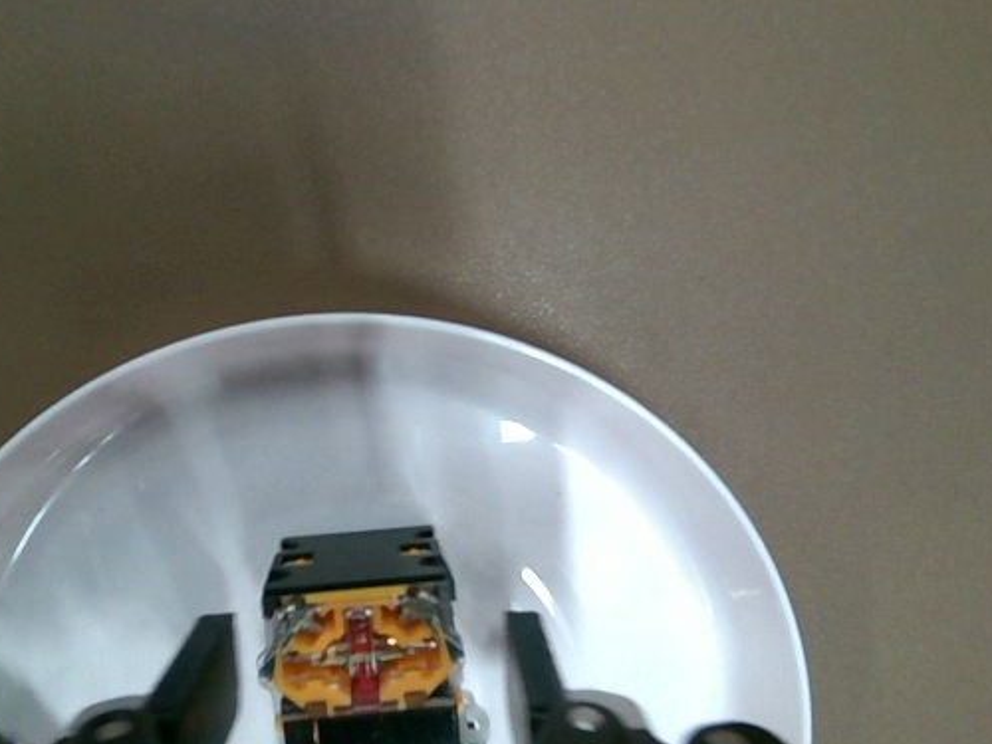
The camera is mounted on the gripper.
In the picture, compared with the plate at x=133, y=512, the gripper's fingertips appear lower.
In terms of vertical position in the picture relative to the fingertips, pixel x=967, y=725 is further down.
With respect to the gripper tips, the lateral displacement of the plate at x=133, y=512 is 47 millimetres to the left.
